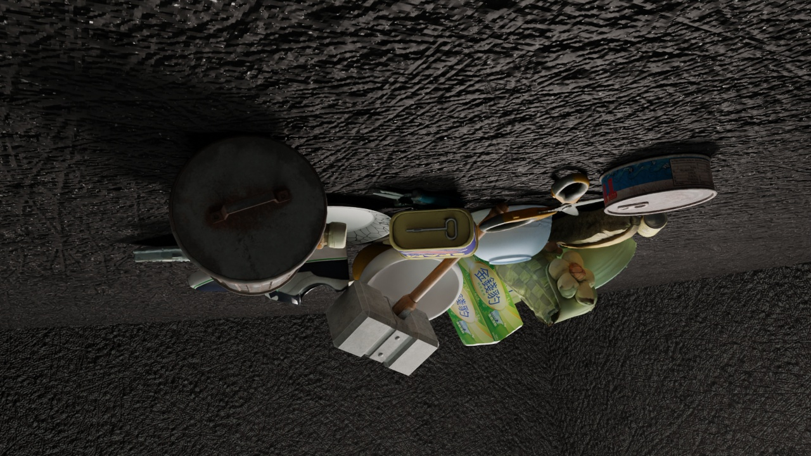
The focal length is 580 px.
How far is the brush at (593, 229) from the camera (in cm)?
93.8
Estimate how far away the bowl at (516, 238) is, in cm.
92.5
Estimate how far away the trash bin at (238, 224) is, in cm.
57.4
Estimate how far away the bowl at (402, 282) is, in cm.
96.7
